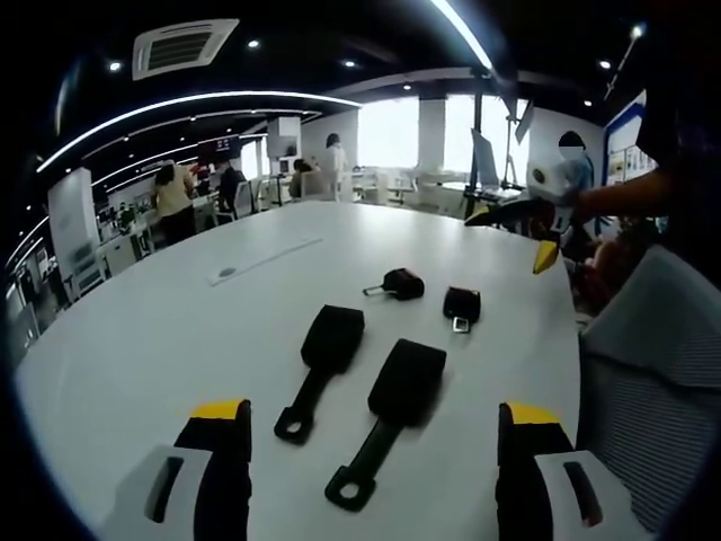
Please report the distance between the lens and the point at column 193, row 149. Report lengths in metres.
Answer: 3.688m or so.
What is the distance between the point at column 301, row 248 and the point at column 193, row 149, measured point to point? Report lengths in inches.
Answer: Approximately 239.6in.
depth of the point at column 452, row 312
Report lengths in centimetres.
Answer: That's 29.1cm.
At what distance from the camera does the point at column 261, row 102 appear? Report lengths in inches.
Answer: It's 132.9in away.
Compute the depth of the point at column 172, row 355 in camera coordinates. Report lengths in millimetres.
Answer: Its depth is about 216mm.
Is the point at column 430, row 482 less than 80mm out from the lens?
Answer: no
